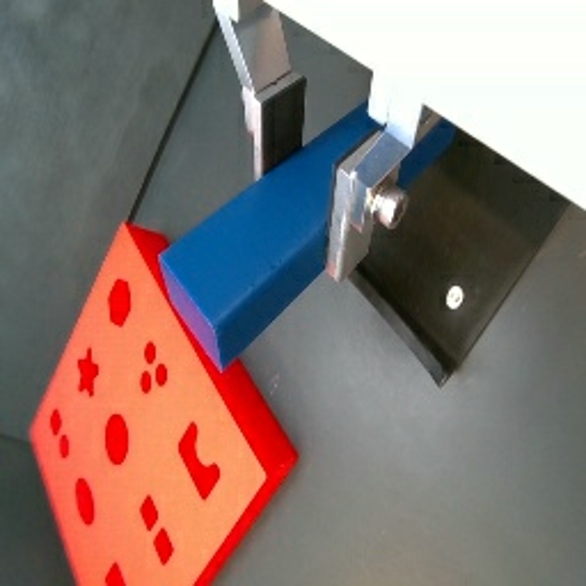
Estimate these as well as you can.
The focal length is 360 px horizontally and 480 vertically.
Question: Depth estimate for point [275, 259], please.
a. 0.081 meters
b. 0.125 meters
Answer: b

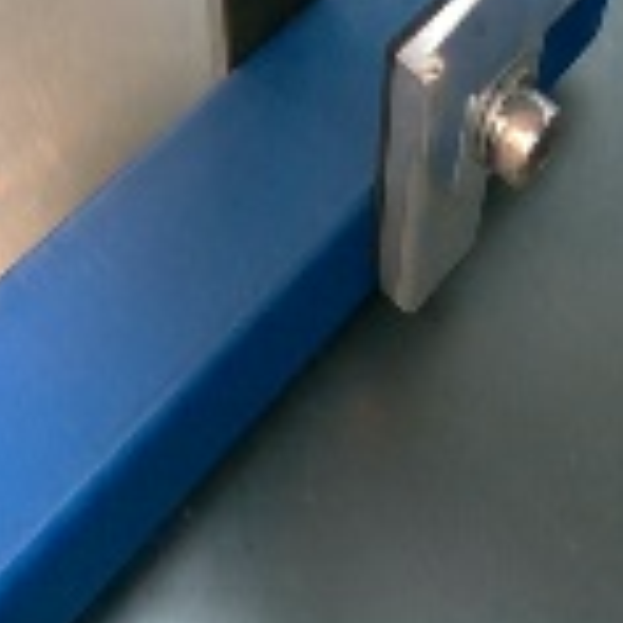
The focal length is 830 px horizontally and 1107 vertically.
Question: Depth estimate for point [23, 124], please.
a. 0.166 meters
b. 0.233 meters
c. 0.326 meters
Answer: a

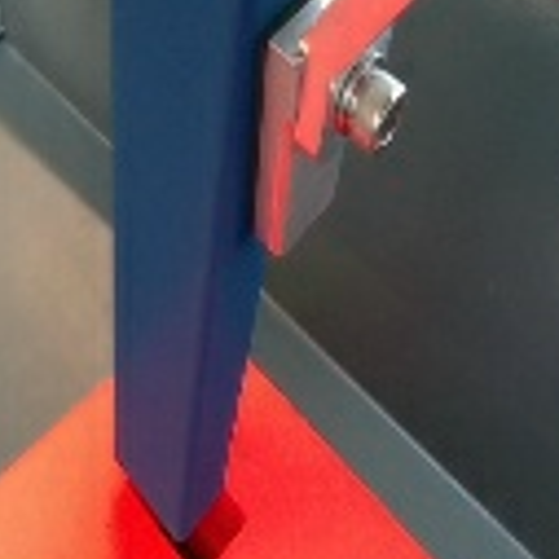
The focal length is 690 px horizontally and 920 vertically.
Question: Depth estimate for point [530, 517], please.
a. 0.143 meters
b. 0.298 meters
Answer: b

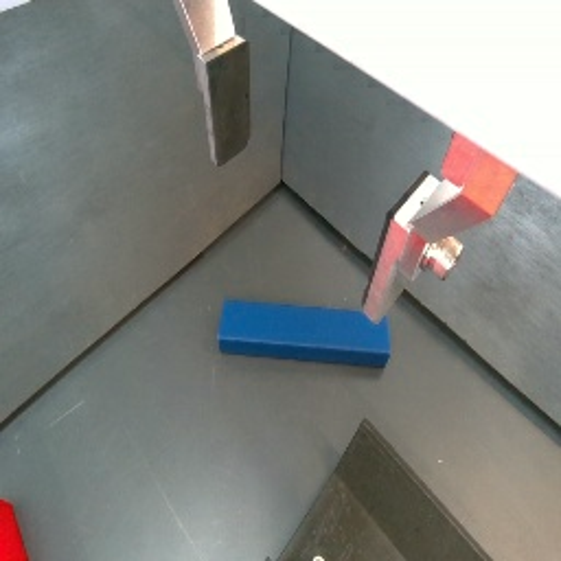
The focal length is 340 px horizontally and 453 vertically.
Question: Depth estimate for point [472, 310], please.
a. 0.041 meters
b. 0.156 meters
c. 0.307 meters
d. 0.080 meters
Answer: c

